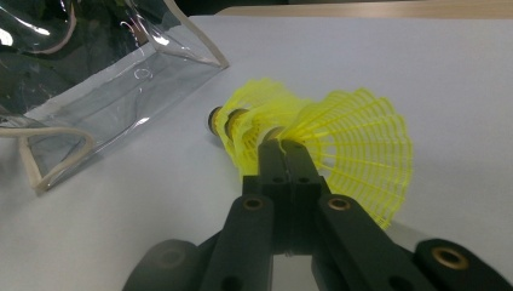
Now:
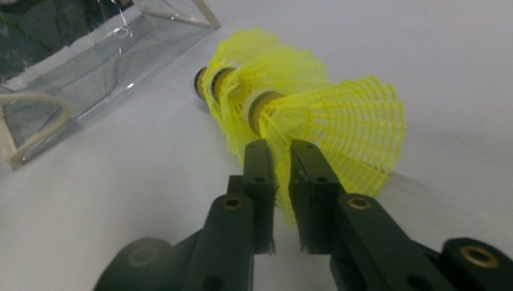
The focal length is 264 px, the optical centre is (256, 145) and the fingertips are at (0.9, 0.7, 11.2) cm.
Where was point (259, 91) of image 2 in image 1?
[268, 129]
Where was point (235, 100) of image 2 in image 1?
[245, 136]
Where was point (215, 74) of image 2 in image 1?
[229, 114]
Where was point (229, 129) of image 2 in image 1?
[241, 163]
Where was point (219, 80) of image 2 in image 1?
[232, 119]
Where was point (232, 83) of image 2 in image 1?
[246, 124]
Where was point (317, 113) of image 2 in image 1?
[325, 141]
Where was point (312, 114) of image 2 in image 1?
[321, 143]
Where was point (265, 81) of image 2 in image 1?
[272, 122]
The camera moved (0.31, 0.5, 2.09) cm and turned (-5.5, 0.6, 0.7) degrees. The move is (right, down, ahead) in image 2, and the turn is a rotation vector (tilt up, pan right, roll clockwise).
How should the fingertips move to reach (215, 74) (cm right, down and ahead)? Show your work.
Match in image 1: (229, 114)
Lens distortion: small
Without the rotation = (229, 114) rotated by (5.5, -0.6, -0.7) degrees = (225, 88)
Parallax in y = 88 − 74 = 14 px
Pixels from centre = 88 − 145 = -57 px
Depth = (focal length × move down − pixels from centre × move ahead) ÷ parallax = (264 × 0.5 − (-57) × 2.09) ÷ 14 = (132 − (-119.13)) ÷ 14 = 251.13 ÷ 14 = 17.9 cm
Right of the camera = (x − centre x) × depth ÷ focal length = (215 − 256) × 17.9 ÷ 264 = -2.8 cm
Down from the camera = (y − centre y) × depth ÷ focal length = (74 − 145) × 17.9 ÷ 264 = -4.8 cm
From the fingertips = (right, down, depth) − fingertips = (-2.8, -4.8, 17.9) − (0.9, 0.7, 11.2) = (-3.7, -5.5, 6.7) cm
Would closing now pinch that exact spot? no
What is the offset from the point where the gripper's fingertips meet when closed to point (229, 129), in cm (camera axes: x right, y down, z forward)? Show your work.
Match in image 1: (241, 163)
Lens distortion: small
Without the rotation = (241, 163) rotated by (5.5, -0.6, -0.7) degrees = (238, 138)
Parallax in x = 238 − 229 = 9 px, too small to triangulate
Depth by eye ≈ 14.7 cm
Right of the camera = (x − centre x) × depth ÷ focal length = (229 − 256) × 14.7 ÷ 264 = -1.5 cm
Down from the camera = (y − centre y) × depth ÷ focal length = (129 − 145) × 14.7 ÷ 264 = -0.9 cm
From the fingertips = (right, down, depth) − fingertips = (-1.5, -0.9, 14.7) − (0.9, 0.7, 11.2) = (-2.4, -1.6, 3.5) cm
Would closing now pinch that exact spot? no
